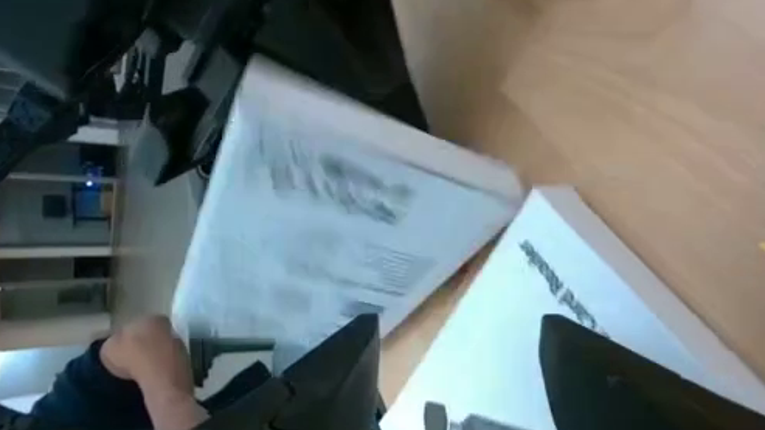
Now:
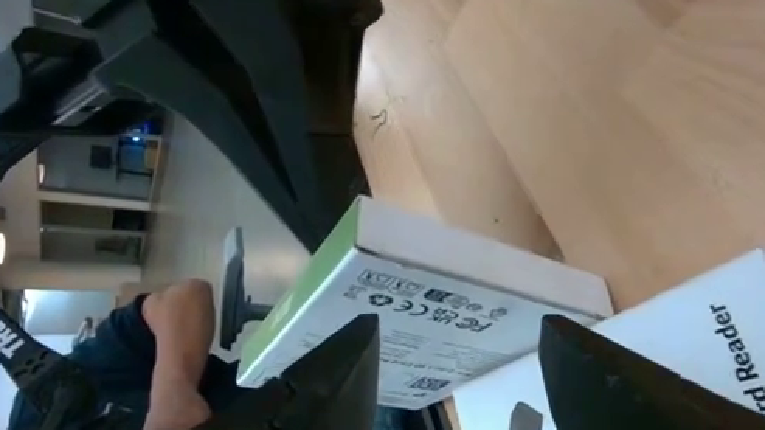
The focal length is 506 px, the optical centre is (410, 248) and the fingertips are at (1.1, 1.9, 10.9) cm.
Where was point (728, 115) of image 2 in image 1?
[592, 102]
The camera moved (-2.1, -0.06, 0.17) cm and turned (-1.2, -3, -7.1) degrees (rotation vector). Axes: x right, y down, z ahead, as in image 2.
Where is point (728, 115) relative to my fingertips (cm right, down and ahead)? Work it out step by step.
Same point in image 1: (592, 102)
Lens distortion: small
Without the rotation = (592, 102) rotated by (1.2, 3, 7.1) degrees = (642, 113)
Disparity in x = 642 - 728 = -86 px
Pixels from centre = 642 - 410 = 232 px
Depth = (focal length * move right - pixels from centre * move ahead) / disparity = (506 * (-2.1) - 232 * 0.17) / (-86) = (-1062.6 - 39.44) / (-86) = -1102.04 / (-86) = 12.8 cm
Right of the camera = (x - centre x) * depth / focal length = (728 - 410) * 12.8 / 506 = 8.0 cm
Down from the camera = (y - centre y) * depth / focal length = (115 - 248) * 12.8 / 506 = -3.4 cm
Offset = (right, down, depth) - fingertips = (8.0, -3.4, 12.8) - (1.1, 1.9, 10.9) = (6.9, -5.3, 1.9) cm
Would closing now pinch that exact spot? no
